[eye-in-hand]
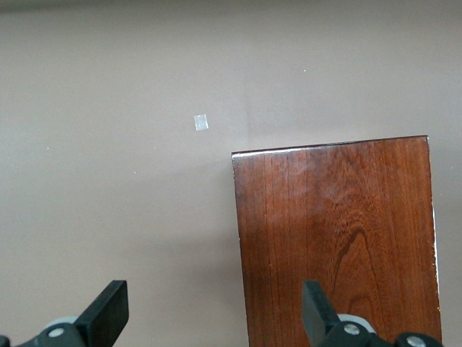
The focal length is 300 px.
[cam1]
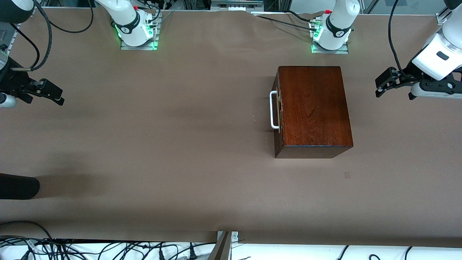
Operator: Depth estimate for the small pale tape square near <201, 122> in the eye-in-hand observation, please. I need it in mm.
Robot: about 590 mm
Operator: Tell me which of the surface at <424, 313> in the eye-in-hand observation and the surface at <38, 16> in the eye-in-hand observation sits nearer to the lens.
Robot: the surface at <424, 313> in the eye-in-hand observation
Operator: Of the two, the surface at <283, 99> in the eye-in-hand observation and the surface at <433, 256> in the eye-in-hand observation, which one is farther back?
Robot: the surface at <283, 99> in the eye-in-hand observation
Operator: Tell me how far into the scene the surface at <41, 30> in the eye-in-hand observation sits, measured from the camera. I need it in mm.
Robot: about 589 mm
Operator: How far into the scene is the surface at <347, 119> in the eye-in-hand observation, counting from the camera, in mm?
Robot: about 587 mm
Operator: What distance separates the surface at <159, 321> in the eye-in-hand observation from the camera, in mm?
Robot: about 598 mm
